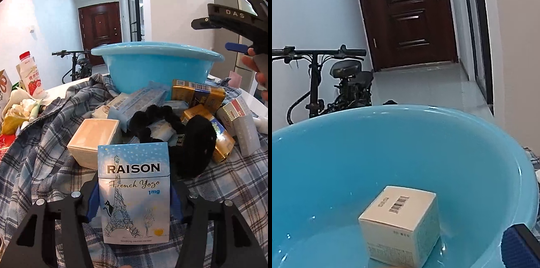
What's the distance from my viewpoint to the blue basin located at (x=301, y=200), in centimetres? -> 33.1 cm
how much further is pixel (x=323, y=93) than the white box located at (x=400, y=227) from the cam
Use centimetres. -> 194.4 cm
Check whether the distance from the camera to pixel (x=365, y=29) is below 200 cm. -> No
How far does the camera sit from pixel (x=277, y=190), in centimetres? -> 31.3 cm
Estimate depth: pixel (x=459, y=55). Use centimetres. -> 378.6 cm
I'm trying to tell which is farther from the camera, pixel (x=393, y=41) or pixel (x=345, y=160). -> Pixel (x=393, y=41)
